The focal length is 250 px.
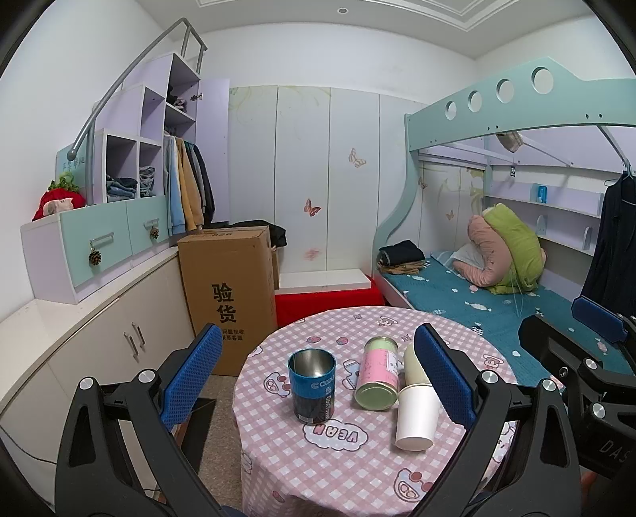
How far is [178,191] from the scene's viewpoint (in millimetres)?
1131

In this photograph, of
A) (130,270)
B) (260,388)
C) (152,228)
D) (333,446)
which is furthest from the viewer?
(152,228)

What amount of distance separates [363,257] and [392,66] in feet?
5.62

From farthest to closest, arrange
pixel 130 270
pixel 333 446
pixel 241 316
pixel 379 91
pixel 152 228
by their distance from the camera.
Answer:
pixel 379 91
pixel 241 316
pixel 152 228
pixel 130 270
pixel 333 446

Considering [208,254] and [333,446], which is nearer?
[333,446]

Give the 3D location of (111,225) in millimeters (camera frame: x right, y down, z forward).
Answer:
(-782, -124, 675)

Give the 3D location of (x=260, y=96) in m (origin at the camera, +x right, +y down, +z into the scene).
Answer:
(-0.433, -1.224, 1.523)

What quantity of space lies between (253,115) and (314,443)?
1909 millimetres

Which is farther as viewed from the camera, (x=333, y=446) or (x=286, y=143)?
(x=286, y=143)

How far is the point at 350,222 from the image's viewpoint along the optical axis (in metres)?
1.88

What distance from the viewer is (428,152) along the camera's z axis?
173.9 centimetres

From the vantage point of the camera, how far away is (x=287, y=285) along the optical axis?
65.21 inches

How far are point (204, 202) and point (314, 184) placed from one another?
80.4 centimetres

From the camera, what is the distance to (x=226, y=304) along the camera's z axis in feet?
3.84

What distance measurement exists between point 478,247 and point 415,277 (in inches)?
21.20

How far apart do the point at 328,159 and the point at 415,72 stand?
121.8 centimetres

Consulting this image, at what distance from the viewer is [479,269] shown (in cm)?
145.2

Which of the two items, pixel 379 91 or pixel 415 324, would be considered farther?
pixel 379 91

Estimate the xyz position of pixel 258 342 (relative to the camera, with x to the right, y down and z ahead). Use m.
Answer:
(-0.319, 0.457, 1.246)

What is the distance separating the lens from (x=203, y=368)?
0.286 feet

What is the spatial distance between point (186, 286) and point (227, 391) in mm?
628

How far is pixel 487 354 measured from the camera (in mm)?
425

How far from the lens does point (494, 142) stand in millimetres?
1638
